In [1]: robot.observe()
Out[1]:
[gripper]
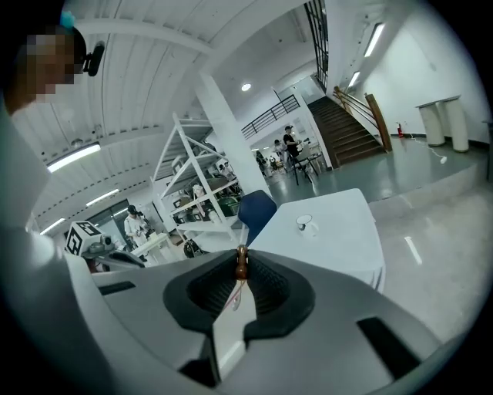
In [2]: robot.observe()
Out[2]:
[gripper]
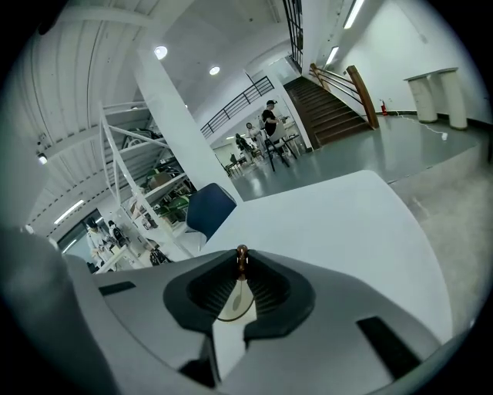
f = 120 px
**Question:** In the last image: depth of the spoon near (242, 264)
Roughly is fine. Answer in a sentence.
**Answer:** The camera is 0.1 m from the spoon near (242, 264).

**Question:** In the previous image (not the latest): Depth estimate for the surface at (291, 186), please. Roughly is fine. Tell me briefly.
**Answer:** Maybe 2.8 m.

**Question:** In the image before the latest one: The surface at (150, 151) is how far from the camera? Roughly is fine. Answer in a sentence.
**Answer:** It's about 2.7 m away.

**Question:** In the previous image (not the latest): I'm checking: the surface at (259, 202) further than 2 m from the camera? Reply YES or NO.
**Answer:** NO

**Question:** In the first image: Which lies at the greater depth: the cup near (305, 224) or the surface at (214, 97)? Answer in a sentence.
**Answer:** The surface at (214, 97) is more distant.

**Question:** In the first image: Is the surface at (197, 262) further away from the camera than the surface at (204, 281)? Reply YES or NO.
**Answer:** YES

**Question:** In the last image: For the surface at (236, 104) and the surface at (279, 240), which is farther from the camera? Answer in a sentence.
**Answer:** I'd go with the surface at (236, 104).

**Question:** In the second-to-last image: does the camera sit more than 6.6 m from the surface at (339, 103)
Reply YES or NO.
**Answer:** NO

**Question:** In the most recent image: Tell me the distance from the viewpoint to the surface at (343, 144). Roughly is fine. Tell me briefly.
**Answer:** Maybe 1.6 m.

